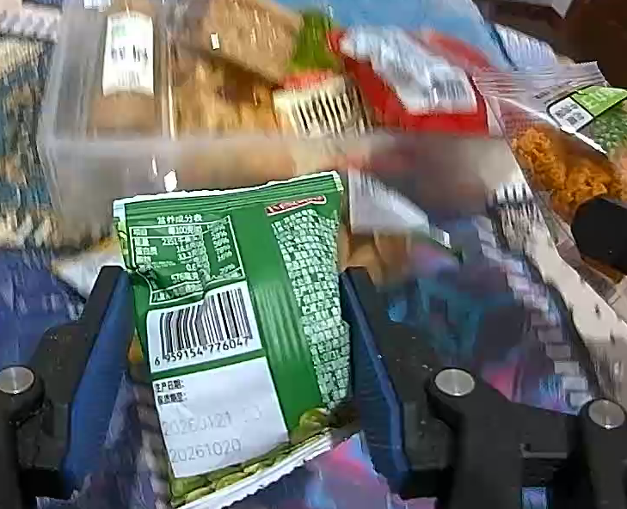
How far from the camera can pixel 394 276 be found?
0.239 m

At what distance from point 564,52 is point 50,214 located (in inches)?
85.67

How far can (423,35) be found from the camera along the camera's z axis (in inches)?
11.20

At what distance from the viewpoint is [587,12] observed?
1855 mm

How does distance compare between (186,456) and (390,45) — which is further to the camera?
(390,45)

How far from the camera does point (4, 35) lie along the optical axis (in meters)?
0.302

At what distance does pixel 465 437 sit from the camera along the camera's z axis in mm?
73

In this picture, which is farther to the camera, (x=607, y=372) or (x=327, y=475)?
(x=607, y=372)

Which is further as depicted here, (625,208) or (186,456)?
(625,208)

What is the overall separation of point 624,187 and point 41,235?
0.254 metres

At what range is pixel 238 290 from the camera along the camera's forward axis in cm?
11.6

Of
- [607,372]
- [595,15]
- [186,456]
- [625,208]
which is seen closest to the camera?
[186,456]

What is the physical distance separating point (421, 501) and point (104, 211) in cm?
19.5

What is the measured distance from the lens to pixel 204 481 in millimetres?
104

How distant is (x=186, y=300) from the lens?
113mm

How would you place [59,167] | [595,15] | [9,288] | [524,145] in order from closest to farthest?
[524,145] → [59,167] → [9,288] → [595,15]

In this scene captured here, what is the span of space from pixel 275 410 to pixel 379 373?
0.099ft

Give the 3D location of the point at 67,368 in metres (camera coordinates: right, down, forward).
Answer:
(-0.040, 0.021, 0.081)

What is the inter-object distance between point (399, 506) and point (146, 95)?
21.6 cm

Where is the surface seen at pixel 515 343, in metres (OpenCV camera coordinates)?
(0.105, 0.050, 0.260)

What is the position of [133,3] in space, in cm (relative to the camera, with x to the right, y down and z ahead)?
(-10.2, -14.2, 26.5)

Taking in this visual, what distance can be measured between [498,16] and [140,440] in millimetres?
2160

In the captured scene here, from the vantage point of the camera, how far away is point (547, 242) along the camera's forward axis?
0.322 metres
